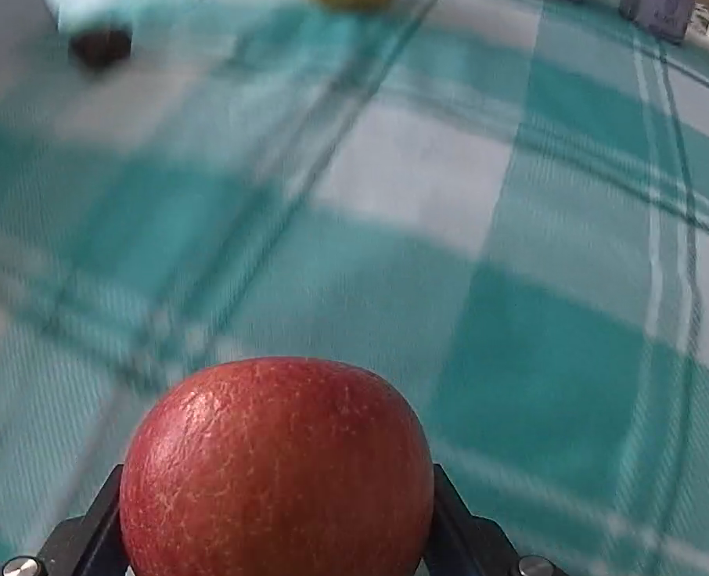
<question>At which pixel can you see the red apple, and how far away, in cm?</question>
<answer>275,499, 7cm</answer>
